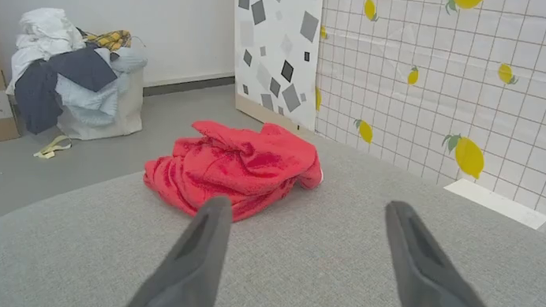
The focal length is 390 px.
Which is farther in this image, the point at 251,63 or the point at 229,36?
the point at 229,36

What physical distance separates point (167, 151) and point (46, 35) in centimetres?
57.2

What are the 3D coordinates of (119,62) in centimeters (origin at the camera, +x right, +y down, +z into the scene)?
(-54.8, -32.4, 144.6)

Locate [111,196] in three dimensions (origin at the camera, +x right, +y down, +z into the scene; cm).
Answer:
(-18.8, 5.0, 46.4)

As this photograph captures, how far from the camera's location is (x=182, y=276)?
7.9cm

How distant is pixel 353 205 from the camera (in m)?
0.420

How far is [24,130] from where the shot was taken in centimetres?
158.5

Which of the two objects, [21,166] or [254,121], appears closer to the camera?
[21,166]

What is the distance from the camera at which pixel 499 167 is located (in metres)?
0.892

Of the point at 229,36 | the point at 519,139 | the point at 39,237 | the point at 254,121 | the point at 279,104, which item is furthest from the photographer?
the point at 229,36

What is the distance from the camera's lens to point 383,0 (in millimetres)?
1058

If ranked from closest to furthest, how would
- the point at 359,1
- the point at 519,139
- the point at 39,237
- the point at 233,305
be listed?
the point at 233,305 → the point at 39,237 → the point at 519,139 → the point at 359,1

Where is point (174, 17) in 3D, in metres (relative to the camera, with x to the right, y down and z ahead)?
(-0.472, -0.655, 1.948)

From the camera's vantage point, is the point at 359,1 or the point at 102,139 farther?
the point at 102,139

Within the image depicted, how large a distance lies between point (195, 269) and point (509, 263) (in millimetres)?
351

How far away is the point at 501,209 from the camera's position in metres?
0.843

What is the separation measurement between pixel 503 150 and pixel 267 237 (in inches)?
29.35

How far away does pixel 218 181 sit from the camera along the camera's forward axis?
389 millimetres

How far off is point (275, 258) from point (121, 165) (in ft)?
3.742

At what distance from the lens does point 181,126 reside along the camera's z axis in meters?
1.690

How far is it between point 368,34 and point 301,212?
859mm

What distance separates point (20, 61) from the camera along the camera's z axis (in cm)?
138.7

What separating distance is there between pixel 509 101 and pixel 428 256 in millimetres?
913
